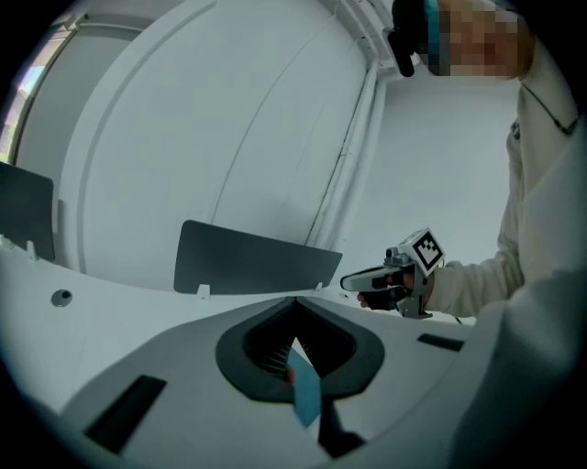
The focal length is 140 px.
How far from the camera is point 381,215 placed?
0.911 metres

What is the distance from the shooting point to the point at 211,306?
380mm

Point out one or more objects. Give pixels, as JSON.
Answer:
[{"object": "blue notebook", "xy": [304, 397]}]

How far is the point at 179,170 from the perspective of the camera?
13.46 inches

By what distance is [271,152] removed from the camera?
0.519 m

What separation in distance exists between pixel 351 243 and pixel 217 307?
91.6 cm

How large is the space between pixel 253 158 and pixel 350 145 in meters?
0.601

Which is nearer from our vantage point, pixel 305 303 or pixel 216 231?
pixel 305 303

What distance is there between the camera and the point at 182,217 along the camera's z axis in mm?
388

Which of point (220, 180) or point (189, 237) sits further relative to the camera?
point (220, 180)

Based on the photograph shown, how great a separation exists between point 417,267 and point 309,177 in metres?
0.618

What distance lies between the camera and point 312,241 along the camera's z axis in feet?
2.542

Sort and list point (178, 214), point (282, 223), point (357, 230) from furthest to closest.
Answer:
point (357, 230) > point (282, 223) > point (178, 214)

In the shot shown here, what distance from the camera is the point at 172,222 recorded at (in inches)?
14.62

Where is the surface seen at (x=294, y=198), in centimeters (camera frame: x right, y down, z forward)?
(0.2, -16.4, 66.4)

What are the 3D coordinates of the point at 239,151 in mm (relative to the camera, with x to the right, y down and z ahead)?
(-199, -292, 443)

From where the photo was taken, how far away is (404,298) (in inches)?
7.75

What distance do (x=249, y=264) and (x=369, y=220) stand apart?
2.893 ft
